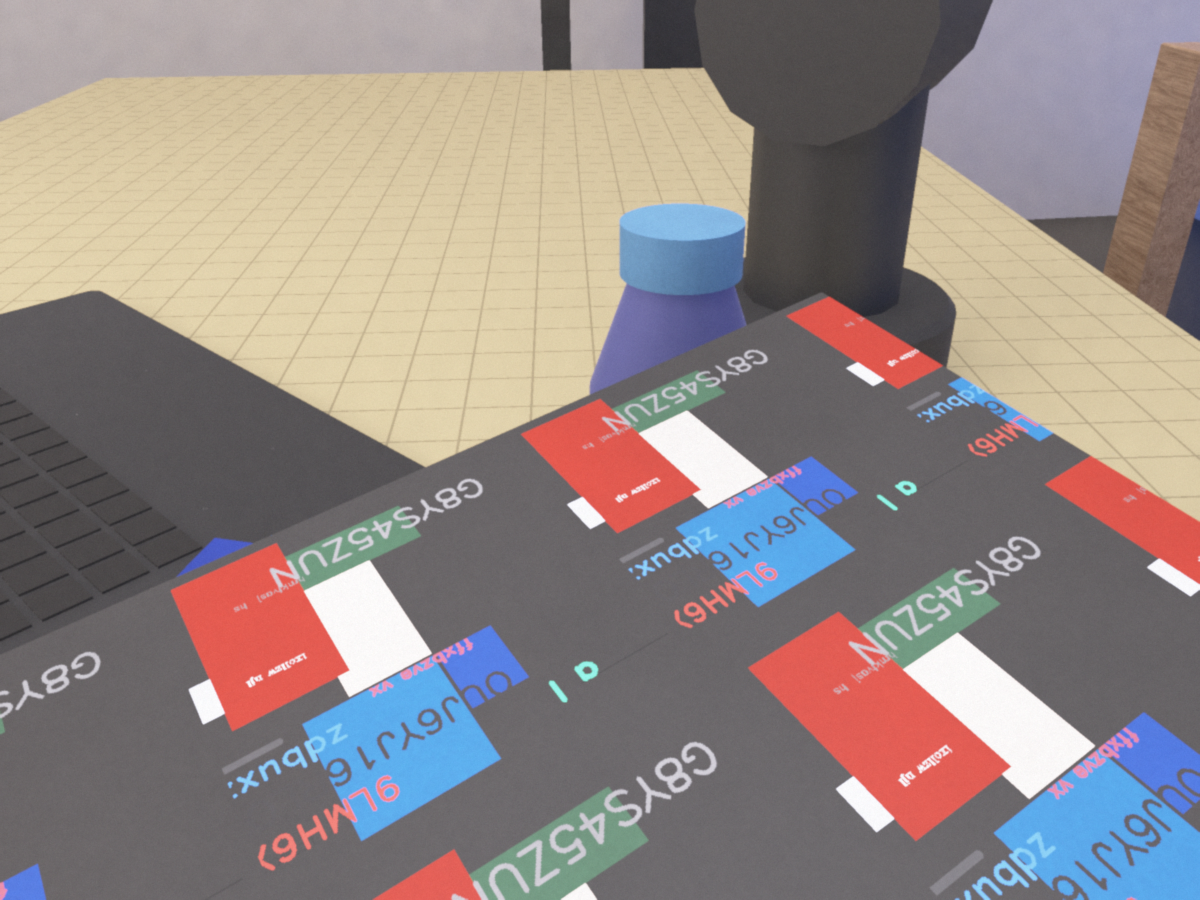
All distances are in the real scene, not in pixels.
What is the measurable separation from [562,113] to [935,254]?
1.802ft

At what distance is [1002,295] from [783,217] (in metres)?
0.21

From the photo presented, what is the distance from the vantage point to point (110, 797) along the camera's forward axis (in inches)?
4.58

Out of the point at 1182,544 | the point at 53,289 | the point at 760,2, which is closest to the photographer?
the point at 1182,544

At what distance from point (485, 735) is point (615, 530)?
0.124ft

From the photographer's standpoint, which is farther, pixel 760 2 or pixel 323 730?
pixel 760 2

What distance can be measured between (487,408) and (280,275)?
9.45 inches

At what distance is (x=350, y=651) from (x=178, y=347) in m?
0.42

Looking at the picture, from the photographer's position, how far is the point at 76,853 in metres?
0.11

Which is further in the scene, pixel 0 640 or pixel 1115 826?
pixel 0 640

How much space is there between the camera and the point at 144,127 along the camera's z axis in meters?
1.03

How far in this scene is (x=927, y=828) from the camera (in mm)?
109

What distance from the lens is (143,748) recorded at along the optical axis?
12.1 cm

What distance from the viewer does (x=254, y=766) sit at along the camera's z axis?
11.9 cm

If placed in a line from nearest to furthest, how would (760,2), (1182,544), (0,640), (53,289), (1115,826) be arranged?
(1115,826), (1182,544), (0,640), (760,2), (53,289)

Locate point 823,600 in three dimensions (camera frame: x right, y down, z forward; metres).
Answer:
(0.030, 0.020, 0.134)

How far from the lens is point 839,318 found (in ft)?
0.61

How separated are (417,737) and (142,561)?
257 mm

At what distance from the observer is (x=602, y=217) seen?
0.73 metres

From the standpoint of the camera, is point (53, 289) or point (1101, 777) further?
point (53, 289)

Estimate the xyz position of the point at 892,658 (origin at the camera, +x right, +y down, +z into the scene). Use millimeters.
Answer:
(37, 27, 126)

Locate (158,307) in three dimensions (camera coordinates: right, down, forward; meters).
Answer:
(-0.259, -0.084, 0.580)

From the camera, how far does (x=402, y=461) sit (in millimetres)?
397
